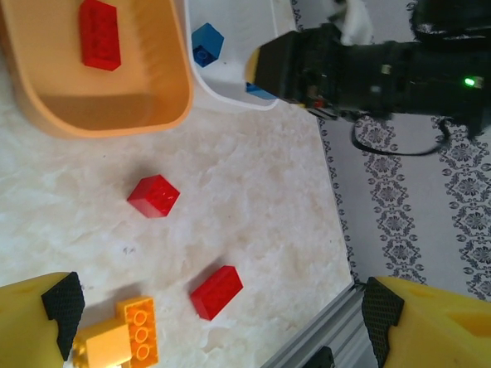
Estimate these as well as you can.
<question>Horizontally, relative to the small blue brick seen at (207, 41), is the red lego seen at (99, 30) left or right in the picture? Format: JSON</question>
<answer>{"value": "left"}</answer>
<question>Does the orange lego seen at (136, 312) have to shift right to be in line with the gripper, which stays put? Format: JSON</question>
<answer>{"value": true}</answer>
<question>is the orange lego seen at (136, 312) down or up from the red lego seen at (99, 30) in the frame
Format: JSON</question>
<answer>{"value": "down"}</answer>
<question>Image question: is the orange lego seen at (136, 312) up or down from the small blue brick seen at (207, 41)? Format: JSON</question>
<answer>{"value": "down"}</answer>
